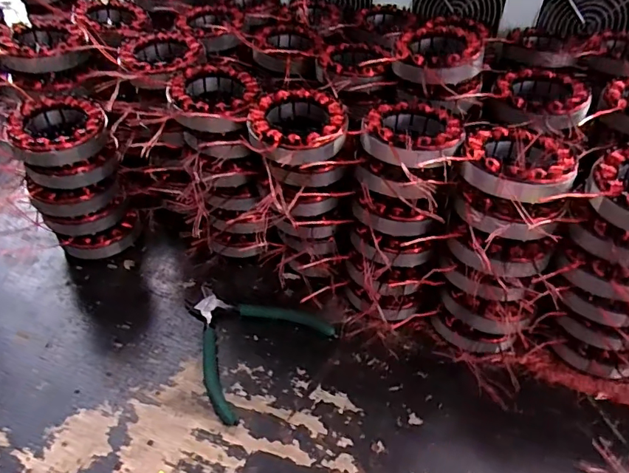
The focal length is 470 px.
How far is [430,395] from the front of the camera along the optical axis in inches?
16.39

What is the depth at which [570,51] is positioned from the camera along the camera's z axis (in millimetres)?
524

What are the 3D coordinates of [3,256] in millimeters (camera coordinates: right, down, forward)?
(-344, 22, 519)

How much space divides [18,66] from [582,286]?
0.574 metres

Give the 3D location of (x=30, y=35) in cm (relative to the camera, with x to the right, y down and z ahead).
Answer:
(-31.0, -21.9, 51.3)

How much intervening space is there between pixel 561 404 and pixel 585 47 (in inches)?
15.20

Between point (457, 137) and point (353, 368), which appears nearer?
point (457, 137)

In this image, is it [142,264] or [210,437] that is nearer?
[210,437]

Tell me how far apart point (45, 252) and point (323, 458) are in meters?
0.380

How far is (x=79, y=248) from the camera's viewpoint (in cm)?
51.1

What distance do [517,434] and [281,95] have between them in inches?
14.01

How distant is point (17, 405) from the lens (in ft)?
1.307

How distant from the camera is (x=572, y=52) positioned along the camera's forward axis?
1.714 ft

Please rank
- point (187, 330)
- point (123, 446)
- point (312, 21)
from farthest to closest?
point (312, 21)
point (187, 330)
point (123, 446)

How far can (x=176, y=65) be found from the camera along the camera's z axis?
45.8 cm

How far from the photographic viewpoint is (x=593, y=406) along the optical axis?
0.410m

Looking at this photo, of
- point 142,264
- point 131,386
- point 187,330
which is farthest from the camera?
point 142,264

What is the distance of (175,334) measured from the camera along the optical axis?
18.11 inches

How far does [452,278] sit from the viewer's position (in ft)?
1.383

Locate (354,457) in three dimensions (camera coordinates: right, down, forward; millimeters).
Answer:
(32, 175, 374)

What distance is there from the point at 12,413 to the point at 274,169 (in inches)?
11.81

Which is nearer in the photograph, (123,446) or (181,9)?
(123,446)

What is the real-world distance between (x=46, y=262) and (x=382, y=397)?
39.1 cm
